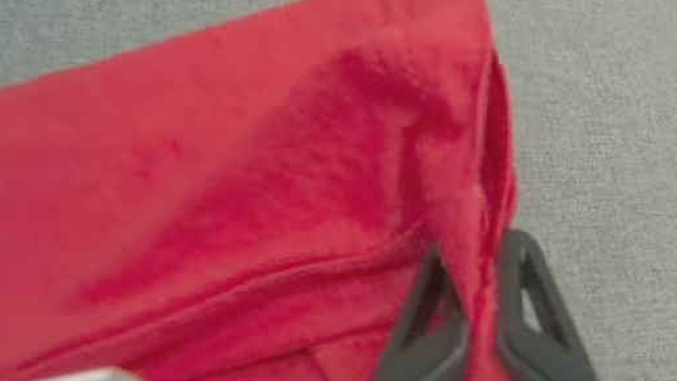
Input: What depth would a depth sensor at the camera report for point (136, 334)?
Output: 0.155 meters.
Input: Which is the more faraway one, point (637, 143) or point (186, 224)?
Output: Point (637, 143).
Input: Measure how far point (330, 295) and point (43, 347) are from each other.
Output: 0.063 meters.
